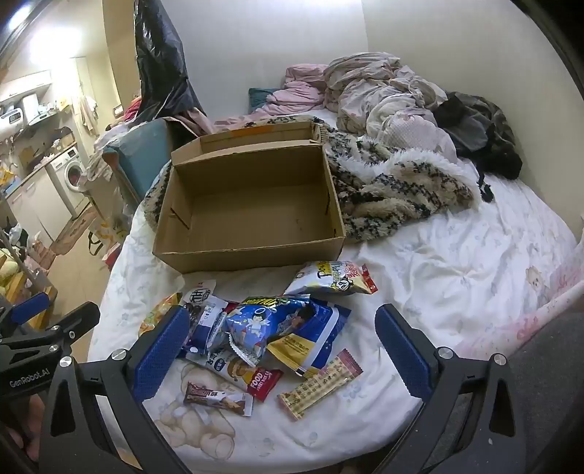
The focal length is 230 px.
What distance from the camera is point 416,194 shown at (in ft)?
1.220

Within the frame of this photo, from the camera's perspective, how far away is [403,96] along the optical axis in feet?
1.966

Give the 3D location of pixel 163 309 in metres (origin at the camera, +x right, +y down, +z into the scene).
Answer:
(-0.149, 0.083, 0.244)

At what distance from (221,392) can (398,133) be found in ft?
2.148

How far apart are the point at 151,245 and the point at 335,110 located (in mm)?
1295

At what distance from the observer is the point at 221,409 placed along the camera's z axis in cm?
20.1

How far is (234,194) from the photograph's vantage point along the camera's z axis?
1.487 feet

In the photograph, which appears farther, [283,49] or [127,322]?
[283,49]

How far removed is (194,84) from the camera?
1324 millimetres

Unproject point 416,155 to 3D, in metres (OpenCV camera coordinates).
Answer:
(0.282, -0.185, 0.390)

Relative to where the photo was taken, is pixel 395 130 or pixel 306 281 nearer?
pixel 306 281

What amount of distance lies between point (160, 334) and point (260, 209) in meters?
0.366

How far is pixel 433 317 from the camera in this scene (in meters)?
0.246

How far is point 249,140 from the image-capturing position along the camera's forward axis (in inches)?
20.10

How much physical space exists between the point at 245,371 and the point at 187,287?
185 mm

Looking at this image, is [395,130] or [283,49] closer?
[395,130]

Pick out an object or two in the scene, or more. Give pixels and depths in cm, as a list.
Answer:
- checked wafer pack [321,382]: 21.0 cm
- brown bar [218,397]: 20.1 cm
- fuzzy blanket [401,190]: 38.2 cm
- blue bag [288,330]: 22.9 cm
- white quilt [438,263]: 29.4 cm
- box [248,251]: 29.4 cm

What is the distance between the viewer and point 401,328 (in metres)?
0.082
